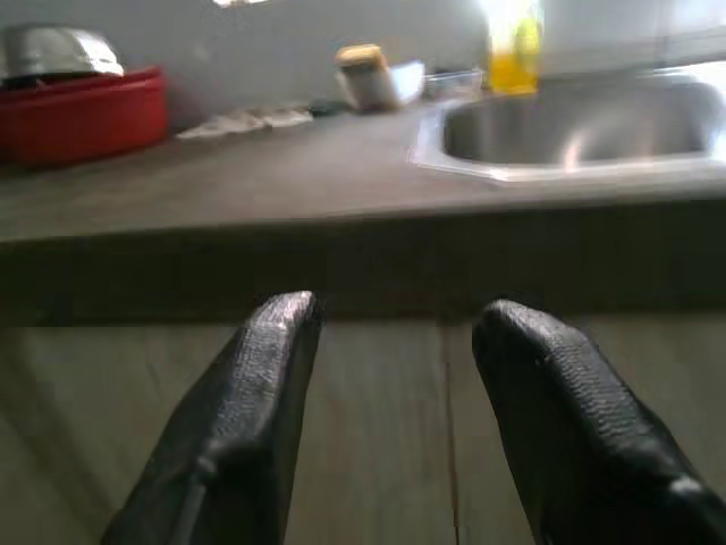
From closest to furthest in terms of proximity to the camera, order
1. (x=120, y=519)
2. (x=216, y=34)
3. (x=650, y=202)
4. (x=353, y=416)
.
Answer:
(x=120, y=519) → (x=650, y=202) → (x=353, y=416) → (x=216, y=34)

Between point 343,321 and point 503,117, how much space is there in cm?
52.2

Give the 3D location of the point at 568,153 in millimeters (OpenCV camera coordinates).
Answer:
(318, -188, 732)

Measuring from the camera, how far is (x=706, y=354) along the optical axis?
30.0 centimetres

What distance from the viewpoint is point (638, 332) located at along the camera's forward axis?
295 millimetres

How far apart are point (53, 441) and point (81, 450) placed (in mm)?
30

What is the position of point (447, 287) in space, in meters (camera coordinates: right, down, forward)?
(0.050, 0.010, 0.295)

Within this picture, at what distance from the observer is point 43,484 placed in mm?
478

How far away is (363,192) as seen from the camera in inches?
12.87

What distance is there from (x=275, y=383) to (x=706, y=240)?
274 millimetres

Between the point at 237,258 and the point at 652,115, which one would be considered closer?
the point at 237,258

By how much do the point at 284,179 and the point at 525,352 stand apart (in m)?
0.35

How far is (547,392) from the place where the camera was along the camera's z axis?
0.07 m

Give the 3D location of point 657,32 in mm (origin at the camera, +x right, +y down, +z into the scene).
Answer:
(449, -373, 716)

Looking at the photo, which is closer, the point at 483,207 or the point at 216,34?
the point at 483,207

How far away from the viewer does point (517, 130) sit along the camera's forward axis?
0.72m

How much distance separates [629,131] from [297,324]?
2.581 ft

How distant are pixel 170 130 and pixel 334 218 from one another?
75.4 centimetres

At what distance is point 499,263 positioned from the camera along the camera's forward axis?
0.921ft

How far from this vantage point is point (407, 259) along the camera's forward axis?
0.956 feet

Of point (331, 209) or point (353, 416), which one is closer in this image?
point (331, 209)

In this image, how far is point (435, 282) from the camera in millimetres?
295

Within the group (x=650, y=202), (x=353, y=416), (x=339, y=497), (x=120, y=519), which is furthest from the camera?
(x=339, y=497)
